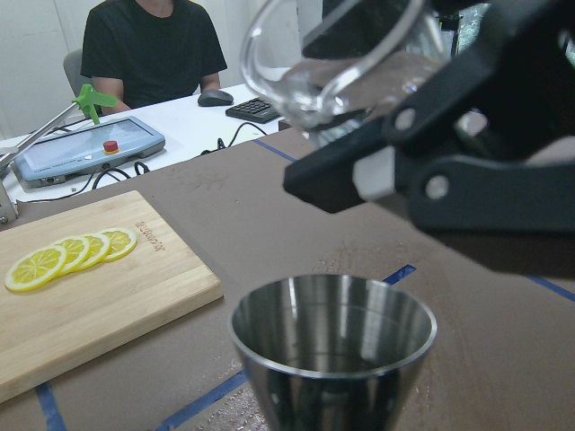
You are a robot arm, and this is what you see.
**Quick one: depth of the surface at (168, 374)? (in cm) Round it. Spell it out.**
Thirty-two centimetres

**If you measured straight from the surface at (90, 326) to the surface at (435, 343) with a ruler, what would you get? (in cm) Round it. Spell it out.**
Twenty-eight centimetres

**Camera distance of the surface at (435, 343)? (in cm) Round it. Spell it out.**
Thirty-three centimetres

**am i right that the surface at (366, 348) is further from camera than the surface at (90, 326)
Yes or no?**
No

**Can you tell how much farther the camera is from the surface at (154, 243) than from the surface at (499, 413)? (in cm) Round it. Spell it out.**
Sixteen centimetres

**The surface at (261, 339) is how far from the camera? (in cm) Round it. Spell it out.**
Thirteen centimetres

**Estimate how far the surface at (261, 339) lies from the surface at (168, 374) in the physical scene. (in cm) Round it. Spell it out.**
Twenty-two centimetres

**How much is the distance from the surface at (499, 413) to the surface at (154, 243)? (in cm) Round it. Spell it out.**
Thirty-four centimetres

